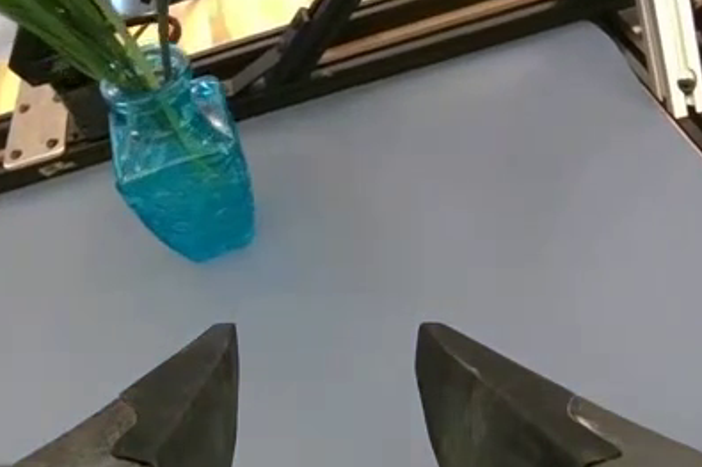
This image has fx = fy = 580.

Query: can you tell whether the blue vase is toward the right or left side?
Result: left
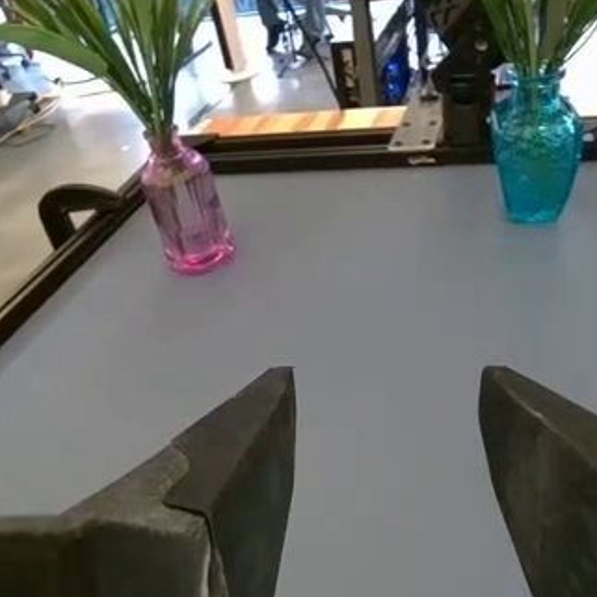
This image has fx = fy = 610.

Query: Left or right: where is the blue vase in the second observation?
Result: right
